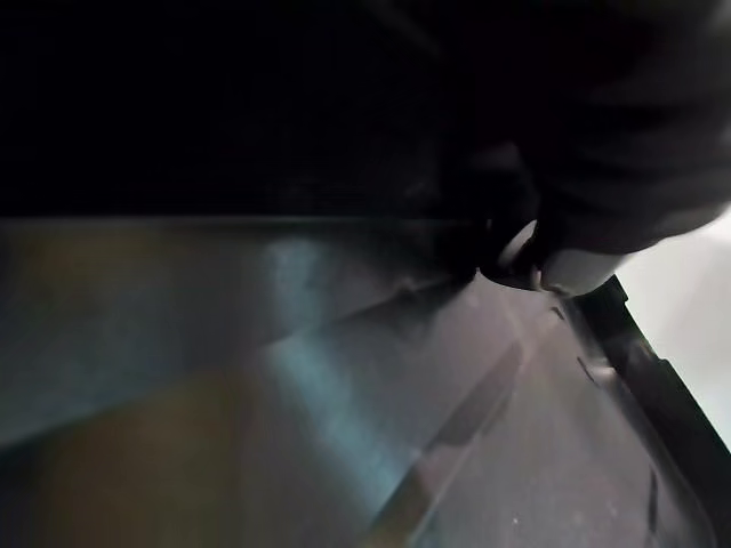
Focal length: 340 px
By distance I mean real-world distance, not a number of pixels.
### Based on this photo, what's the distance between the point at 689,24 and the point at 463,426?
Roughly 4.8 in in a straight line.

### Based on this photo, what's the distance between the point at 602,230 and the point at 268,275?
Roughly 3.3 in in a straight line.

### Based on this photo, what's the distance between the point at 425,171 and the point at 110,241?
Roughly 3.9 in in a straight line.

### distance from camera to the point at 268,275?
It's 3.8 in away.

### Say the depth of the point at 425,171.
I'd say 5.0 in.

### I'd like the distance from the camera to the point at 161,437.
It's roughly 2.5 in from the lens.

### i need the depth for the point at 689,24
Roughly 1.9 in from the viewpoint.

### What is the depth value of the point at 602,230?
The point at 602,230 sits about 2.9 in away.

